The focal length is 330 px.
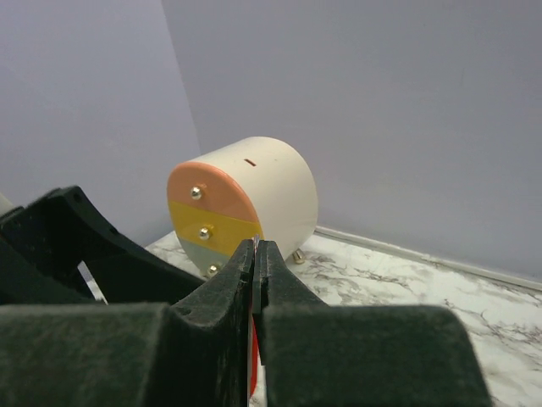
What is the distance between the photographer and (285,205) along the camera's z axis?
544mm

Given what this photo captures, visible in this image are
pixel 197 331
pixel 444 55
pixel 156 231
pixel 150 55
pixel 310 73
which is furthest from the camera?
pixel 156 231

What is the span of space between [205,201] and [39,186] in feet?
1.229

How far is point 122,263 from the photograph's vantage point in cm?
21.9

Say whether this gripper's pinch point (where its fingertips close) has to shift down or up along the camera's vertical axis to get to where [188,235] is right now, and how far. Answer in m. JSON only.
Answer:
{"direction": "down", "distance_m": 0.037}

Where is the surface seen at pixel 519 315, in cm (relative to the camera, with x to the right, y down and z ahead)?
(37.0, 16.4, 49.4)

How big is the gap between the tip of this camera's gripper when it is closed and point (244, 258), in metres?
0.033

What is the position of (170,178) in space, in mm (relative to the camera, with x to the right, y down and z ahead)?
(-177, -46, 577)

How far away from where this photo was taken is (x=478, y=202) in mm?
564

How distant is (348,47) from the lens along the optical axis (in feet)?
1.918

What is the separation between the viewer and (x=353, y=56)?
0.586 meters

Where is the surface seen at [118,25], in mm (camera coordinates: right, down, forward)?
(-340, -396, 726)

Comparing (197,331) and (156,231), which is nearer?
(197,331)

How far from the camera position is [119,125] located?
0.764 meters

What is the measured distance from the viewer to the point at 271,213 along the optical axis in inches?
20.24

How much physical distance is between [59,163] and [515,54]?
0.812m

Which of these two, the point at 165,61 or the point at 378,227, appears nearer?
the point at 378,227

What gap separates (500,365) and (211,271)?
447mm

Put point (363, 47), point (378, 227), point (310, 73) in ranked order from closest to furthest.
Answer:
point (363, 47)
point (310, 73)
point (378, 227)

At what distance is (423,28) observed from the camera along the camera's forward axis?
1.650 feet

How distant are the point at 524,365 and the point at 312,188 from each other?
1.273 feet

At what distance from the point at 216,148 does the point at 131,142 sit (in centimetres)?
22.1

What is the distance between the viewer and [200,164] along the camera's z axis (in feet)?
1.712

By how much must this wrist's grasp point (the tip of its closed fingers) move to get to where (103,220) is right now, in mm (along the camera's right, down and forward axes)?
(-107, -8, 75)

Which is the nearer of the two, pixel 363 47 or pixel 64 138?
pixel 363 47

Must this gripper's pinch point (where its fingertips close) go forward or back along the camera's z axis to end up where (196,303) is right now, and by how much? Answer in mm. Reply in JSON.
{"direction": "back", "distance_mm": 71}

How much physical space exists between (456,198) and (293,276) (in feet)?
1.906
